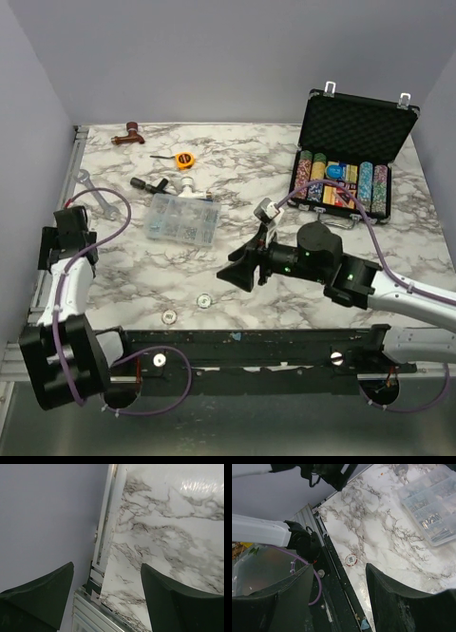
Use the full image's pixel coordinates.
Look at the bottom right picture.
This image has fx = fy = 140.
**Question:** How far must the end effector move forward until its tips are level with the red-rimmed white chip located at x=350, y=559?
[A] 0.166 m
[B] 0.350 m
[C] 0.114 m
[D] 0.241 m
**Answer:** [A]

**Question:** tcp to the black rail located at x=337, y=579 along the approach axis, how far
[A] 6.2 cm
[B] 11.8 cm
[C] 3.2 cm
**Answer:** [B]

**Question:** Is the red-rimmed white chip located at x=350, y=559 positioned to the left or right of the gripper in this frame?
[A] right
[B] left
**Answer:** [A]

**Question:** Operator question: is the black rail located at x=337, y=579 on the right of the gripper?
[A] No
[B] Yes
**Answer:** [A]

